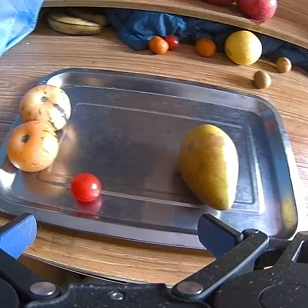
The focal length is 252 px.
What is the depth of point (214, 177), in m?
0.182
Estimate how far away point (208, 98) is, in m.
0.284
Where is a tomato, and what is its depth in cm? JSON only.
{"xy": [86, 187], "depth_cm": 20.0}
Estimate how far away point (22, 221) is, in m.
0.108
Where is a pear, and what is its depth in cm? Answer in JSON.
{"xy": [210, 166], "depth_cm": 18.3}
